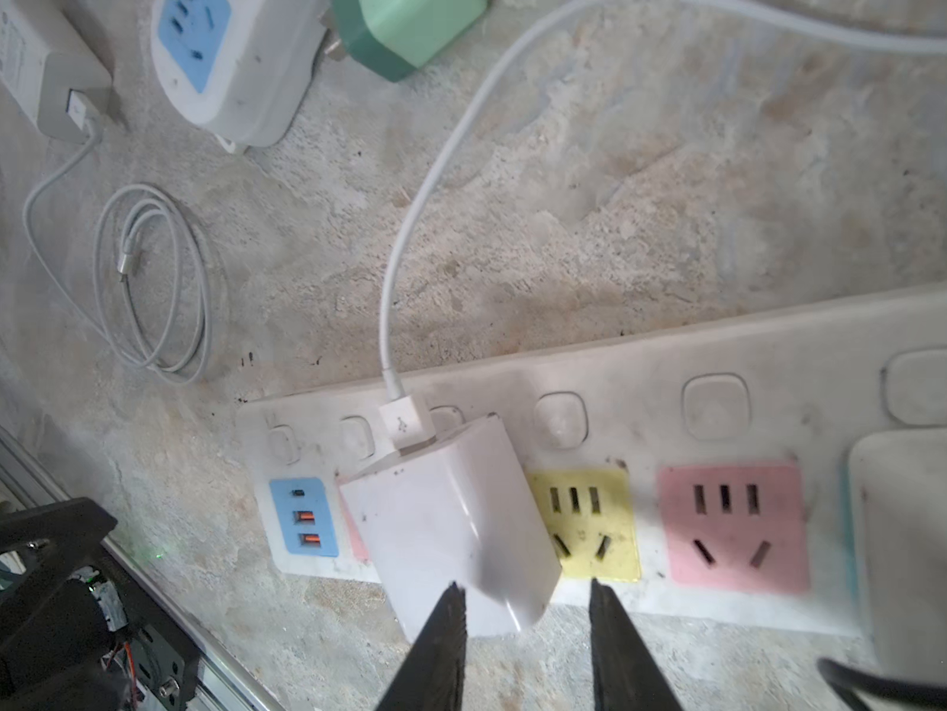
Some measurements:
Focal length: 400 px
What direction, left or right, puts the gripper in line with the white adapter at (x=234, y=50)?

Left

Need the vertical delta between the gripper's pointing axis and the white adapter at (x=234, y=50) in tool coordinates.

12.4 cm up

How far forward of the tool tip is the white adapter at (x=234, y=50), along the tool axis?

12.5 cm

